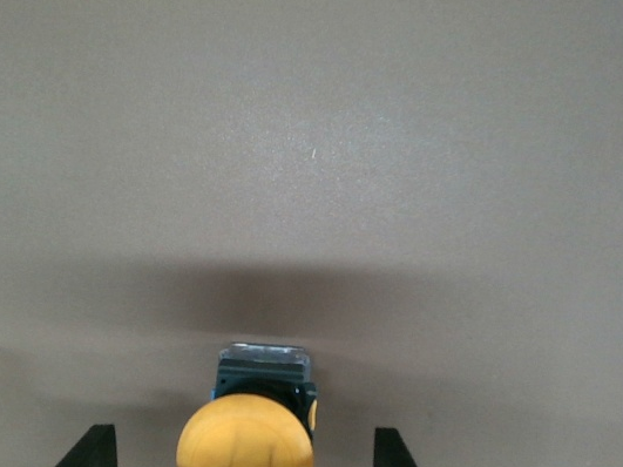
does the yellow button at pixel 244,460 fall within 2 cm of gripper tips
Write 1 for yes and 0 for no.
0

